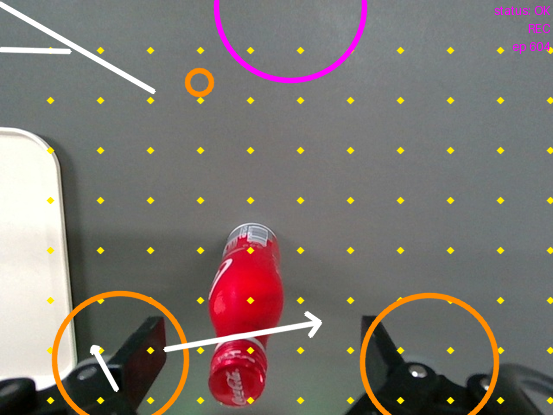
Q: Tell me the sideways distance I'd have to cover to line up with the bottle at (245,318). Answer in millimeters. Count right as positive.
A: -10
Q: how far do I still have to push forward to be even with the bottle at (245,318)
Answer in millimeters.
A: 29
